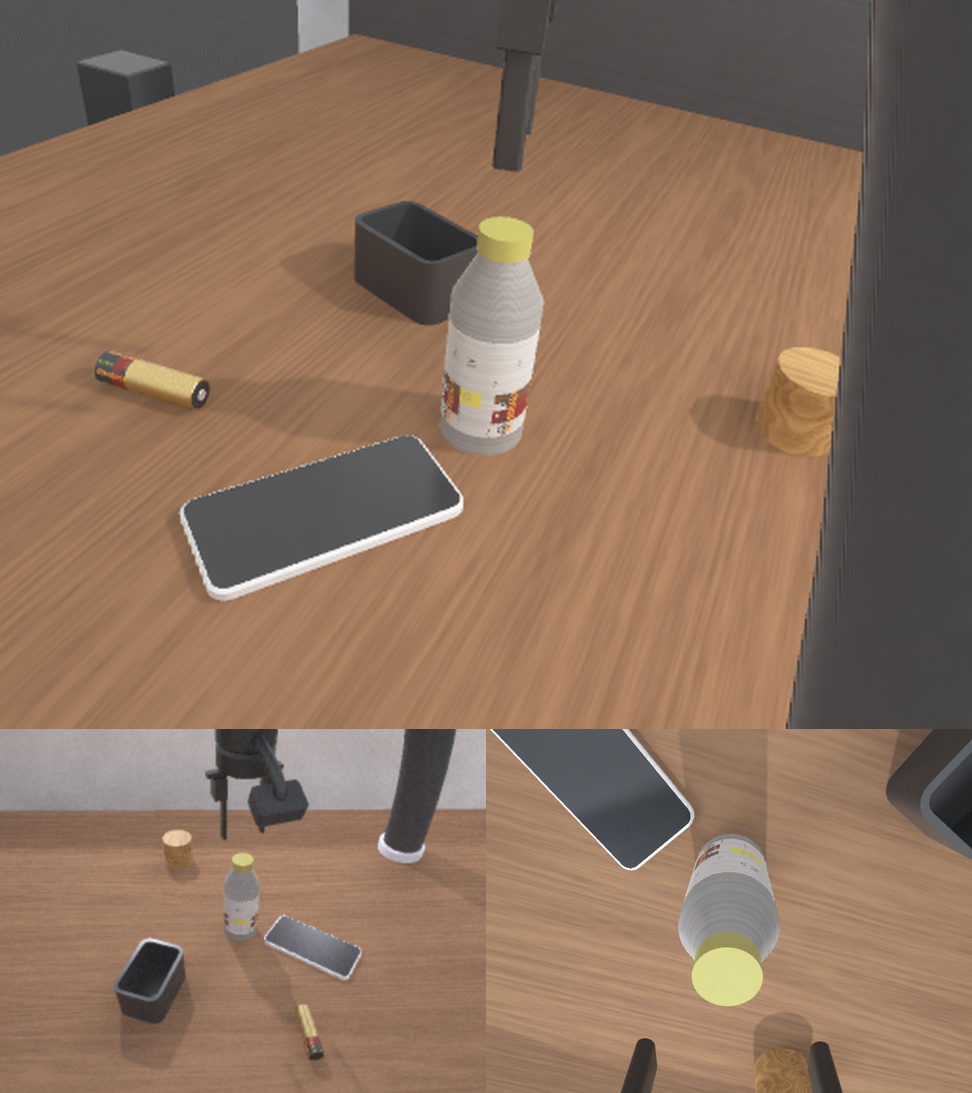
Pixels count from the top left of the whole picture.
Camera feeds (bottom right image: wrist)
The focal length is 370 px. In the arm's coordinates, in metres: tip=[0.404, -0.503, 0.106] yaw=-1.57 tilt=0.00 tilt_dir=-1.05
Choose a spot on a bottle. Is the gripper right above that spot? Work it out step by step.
Bottle: pixel (729, 920)
Where the gripper would land: (733, 974)
Gap right in the picture: about -0.002 m
Gap up in the picture: about 0.014 m
Picture right, in the arm's axes = (cos(yaw), sin(yaw)) = (cos(-1.57), sin(-1.57)) = (0.001, -1.000)
Picture up, in the arm's axes = (-sin(yaw), cos(yaw)) = (1.000, 0.001)
Move = gap right * picture right + gap up * picture up = -0.002 * (0.001, -1.000) + 0.014 * (1.000, 0.001) = (0.014, 0.002) m
Goal = tip + move = (0.404, -0.503) + (0.014, 0.002) = (0.418, -0.501) m
Distance to move = sqrt(0.014^2 + 0.002^2) = 0.014 m
Lined up (within 0.02 m)? 0.014 < 0.02, so yes
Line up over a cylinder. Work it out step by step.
Cylinder: pixel (782, 1073)
Where the gripper would land: (733, 974)
Gap right in the picture: about 0.045 m
Gap up in the picture: about -0.188 m
Picture right, in the arm's axes = (cos(yaw), sin(yaw)) = (cos(-1.57), sin(-1.57)) = (0.001, -1.000)
Picture up, in the arm's axes = (-sin(yaw), cos(yaw)) = (1.000, 0.001)
Move = gap right * picture right + gap up * picture up = 0.045 * (0.001, -1.000) + (-0.188) * (1.000, 0.001) = (-0.188, -0.045) m
Goal = tip + move = (0.404, -0.503) + (-0.188, -0.045) = (0.216, -0.548) m
Distance to move = sqrt((-0.188)^2 + (-0.045)^2) = 0.193 m
Lined up to begin with (within 0.02 m)? 0.193 >= 0.02, so no
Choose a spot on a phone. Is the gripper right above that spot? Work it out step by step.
Phone: pixel (606, 788)
Where the gripper would land: (733, 974)
Gap right in the picture: about -0.088 m
Gap up in the picture: about 0.057 m
Picture right, in the arm's axes = (cos(yaw), sin(yaw)) = (cos(-1.57), sin(-1.57)) = (0.001, -1.000)
Picture up, in the arm's axes = (-sin(yaw), cos(yaw)) = (1.000, 0.001)
Move = gap right * picture right + gap up * picture up = -0.088 * (0.001, -1.000) + 0.057 * (1.000, 0.001) = (0.057, 0.088) m
Goal = tip + move = (0.404, -0.503) + (0.057, 0.088) = (0.461, -0.415) m
Distance to move = sqrt(0.057^2 + 0.088^2) = 0.105 m
Lined up (within 0.02 m)? 0.105 >= 0.02, so no
